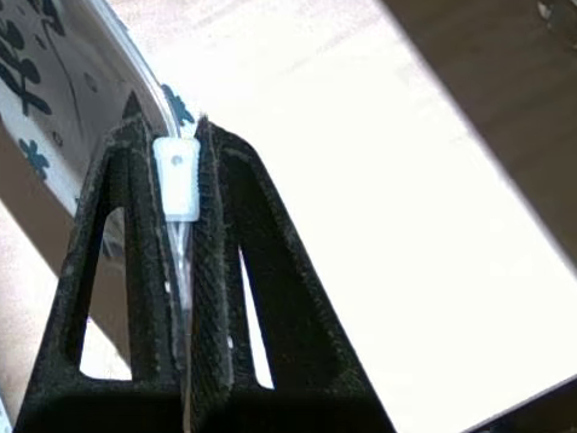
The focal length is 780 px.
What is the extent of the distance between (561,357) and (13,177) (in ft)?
0.685

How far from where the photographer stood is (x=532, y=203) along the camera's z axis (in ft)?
1.049

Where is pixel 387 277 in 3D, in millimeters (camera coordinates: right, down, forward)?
(34, 22, 300)

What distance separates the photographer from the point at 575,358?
30.0 cm

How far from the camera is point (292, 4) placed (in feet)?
1.107

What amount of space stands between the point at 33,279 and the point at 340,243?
0.115 meters

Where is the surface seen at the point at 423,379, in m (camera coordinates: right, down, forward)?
(0.044, 0.055, 0.288)

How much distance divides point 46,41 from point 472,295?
0.195 metres

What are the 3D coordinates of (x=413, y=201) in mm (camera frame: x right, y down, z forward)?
(45, -6, 312)

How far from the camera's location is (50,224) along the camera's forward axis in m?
0.286

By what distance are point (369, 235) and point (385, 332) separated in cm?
3.6

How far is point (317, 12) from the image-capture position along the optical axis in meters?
0.338

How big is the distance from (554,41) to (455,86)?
0.160 ft

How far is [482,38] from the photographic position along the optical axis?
34.5 centimetres

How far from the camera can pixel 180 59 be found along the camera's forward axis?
12.53 inches

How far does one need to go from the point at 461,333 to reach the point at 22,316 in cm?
15.7

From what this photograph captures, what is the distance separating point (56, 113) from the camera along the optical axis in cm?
18.1

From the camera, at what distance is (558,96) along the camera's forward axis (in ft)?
1.114
